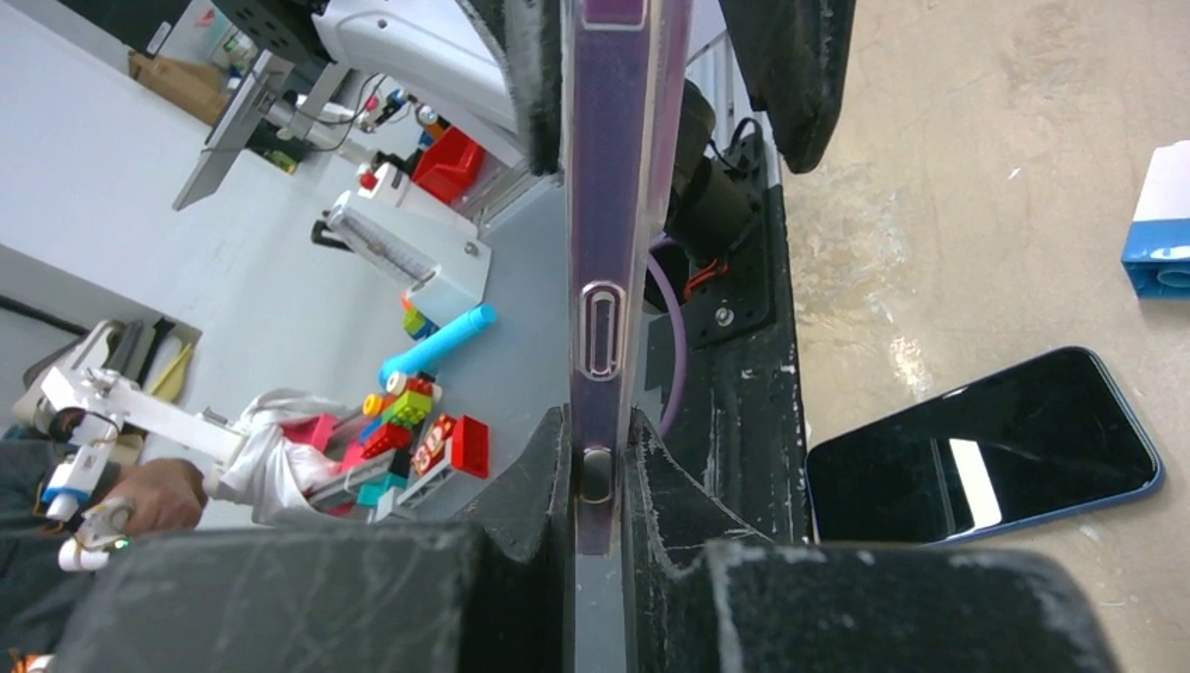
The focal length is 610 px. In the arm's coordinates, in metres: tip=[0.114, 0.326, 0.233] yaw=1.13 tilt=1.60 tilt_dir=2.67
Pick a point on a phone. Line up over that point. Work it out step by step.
Phone: at (1018, 452)
Going straight down, the gripper lands at: (957, 663)
Offset right in the image ≈ 0.062 m
Offset up in the image ≈ 0.071 m
Image right, in the arm's axes = (cos(yaw), sin(yaw)) = (cos(1.13), sin(1.13)) = (0.427, 0.904)
Image up, in the arm's axes = (-sin(yaw), cos(yaw)) = (-0.904, 0.427)
Move = offset right × image right + offset up × image up = 0.062 × (0.427, 0.904) + 0.071 × (-0.904, 0.427) = (-0.038, 0.086) m
New position = tip + move = (0.114, 0.326) + (-0.038, 0.086) = (0.076, 0.412) m
Distance to move = √((-0.038)² + 0.086²) = 0.094 m
Already lined up (within 0.02 m)? 0.094 ≥ 0.02, so no
